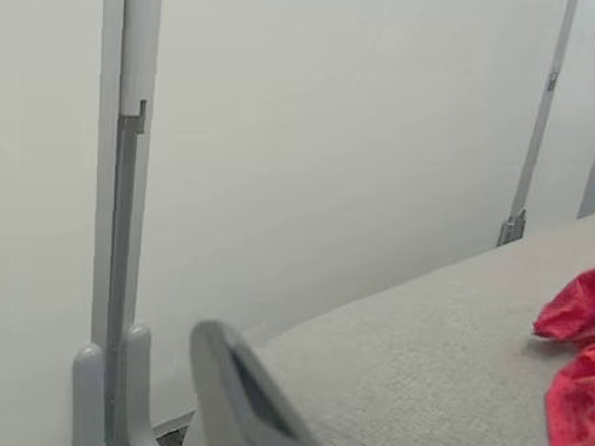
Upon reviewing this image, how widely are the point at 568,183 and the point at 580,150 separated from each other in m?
0.07

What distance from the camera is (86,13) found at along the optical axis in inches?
24.57

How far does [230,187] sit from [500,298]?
330 millimetres

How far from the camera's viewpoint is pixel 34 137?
60.4cm

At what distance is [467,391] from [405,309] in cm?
14.6

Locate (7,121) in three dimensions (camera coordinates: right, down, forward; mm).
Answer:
(-244, -92, 576)

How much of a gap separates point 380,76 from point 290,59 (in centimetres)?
21.9

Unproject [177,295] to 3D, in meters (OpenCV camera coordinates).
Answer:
(-0.139, 0.086, 0.837)

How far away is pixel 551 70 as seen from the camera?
5.275ft

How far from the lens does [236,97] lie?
2.716ft

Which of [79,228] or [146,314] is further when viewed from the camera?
[146,314]

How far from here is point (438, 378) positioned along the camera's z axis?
528mm

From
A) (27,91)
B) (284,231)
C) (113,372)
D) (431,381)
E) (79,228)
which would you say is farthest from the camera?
(284,231)

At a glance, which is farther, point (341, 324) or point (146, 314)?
point (146, 314)

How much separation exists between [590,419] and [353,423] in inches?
5.24

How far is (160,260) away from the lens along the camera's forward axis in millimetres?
797

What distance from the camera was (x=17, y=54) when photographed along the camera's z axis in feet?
1.87

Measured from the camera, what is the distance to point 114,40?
659mm

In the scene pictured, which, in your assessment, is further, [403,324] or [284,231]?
[284,231]

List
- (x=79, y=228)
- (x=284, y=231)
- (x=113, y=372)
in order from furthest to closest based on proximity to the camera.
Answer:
1. (x=284, y=231)
2. (x=113, y=372)
3. (x=79, y=228)

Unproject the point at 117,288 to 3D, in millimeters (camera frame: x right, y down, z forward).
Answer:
(-192, 70, 752)

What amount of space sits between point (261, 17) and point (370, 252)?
494mm

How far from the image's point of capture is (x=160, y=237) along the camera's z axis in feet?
2.58
